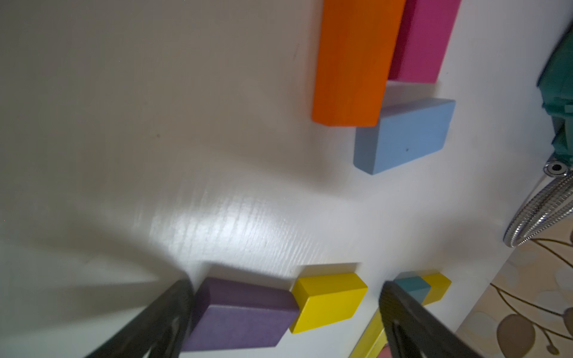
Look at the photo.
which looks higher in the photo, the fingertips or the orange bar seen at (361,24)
In the photo, the orange bar seen at (361,24) appears higher than the fingertips.

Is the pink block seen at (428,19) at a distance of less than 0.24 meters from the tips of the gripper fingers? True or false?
True.

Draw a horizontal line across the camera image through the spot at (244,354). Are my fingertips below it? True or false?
False.

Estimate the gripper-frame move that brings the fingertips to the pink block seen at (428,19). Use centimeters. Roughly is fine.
You'd move 6 centimeters right, 11 centimeters up and 4 centimeters forward.

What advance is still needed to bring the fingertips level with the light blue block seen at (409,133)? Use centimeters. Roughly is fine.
Looks like 4 centimeters.

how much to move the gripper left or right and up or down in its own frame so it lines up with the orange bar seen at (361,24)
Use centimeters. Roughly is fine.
The sideways and vertical offset from the gripper's axis to the orange bar seen at (361,24) is 3 centimeters right and 10 centimeters up.

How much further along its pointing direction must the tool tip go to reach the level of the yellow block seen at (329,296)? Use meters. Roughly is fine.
0.02 meters from the fingertips.

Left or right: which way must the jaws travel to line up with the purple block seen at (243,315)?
Looks like left.

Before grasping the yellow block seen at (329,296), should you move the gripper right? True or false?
True.

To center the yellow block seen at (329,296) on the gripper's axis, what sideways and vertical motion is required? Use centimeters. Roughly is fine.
You'd move 3 centimeters right and 3 centimeters down.

